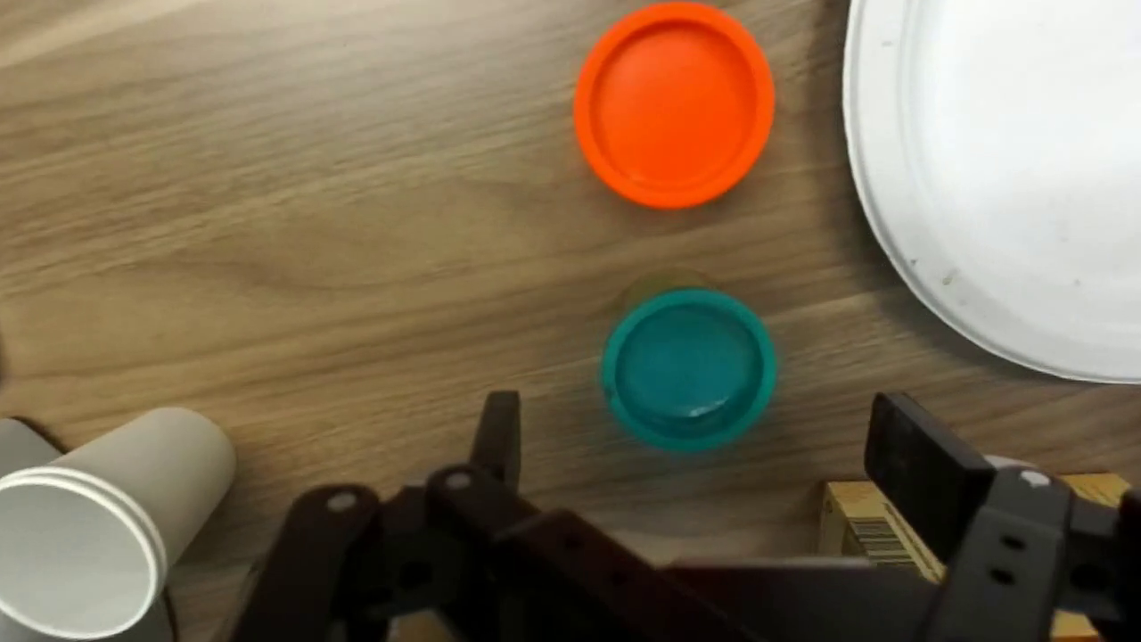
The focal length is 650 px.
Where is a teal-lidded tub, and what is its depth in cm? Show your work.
Location: (689, 367)
Endpoints: (602, 388), (773, 352)
Size in the image = √((773 - 602)² + (388 - 352)²) = 175 px
Physical size ≈ 5.6 cm
Distance = focal length · physical size / size in the image = 650 · 5.6 / 175 = 20.8 cm
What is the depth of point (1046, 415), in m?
0.245
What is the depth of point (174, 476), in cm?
22.9
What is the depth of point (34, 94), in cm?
22.5
